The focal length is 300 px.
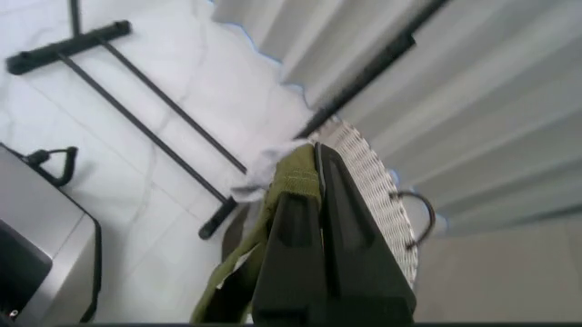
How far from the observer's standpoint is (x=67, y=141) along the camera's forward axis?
2.703 feet

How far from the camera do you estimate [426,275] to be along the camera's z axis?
1.250 metres

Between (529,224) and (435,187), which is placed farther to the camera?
(435,187)

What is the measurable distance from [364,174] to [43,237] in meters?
0.720

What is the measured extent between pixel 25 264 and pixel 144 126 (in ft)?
1.760

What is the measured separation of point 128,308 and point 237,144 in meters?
0.618

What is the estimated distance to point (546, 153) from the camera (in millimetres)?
1109

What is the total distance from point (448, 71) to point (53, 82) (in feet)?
4.359

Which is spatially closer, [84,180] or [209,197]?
[84,180]

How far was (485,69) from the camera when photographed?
3.373 ft

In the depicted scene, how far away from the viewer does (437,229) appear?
151.6 centimetres

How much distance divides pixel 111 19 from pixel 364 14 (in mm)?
930

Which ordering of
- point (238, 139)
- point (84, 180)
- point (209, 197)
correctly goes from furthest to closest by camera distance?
point (238, 139) → point (209, 197) → point (84, 180)

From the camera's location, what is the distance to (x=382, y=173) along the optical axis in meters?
0.774

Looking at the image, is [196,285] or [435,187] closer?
[196,285]

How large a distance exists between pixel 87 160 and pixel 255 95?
673mm

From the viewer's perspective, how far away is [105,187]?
0.824 meters

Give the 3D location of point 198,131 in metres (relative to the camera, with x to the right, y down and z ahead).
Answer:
(-0.317, -0.111, 1.041)

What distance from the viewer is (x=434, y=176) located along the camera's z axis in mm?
1358

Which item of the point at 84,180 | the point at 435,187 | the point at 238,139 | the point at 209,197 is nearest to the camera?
the point at 84,180

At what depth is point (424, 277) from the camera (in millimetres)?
1253

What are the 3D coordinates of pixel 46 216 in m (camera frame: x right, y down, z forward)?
(-0.440, 0.100, 0.528)

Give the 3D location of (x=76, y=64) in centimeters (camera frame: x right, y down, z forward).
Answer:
(-68.1, -31.7, 93.5)
